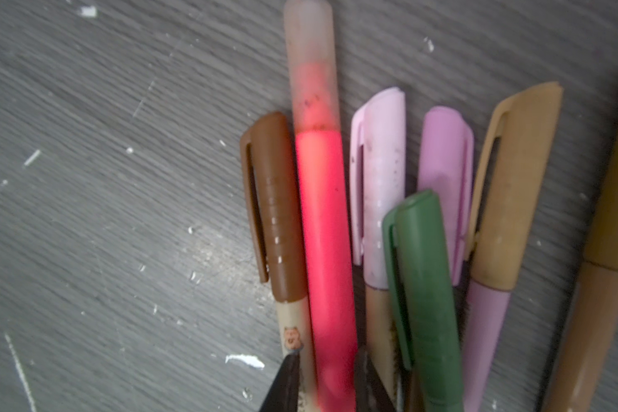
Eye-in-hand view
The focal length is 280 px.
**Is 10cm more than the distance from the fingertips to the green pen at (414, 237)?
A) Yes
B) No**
A)

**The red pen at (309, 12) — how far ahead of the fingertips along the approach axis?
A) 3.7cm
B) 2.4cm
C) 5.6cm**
A)

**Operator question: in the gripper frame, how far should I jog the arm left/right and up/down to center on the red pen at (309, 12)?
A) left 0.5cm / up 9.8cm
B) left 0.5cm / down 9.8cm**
A)

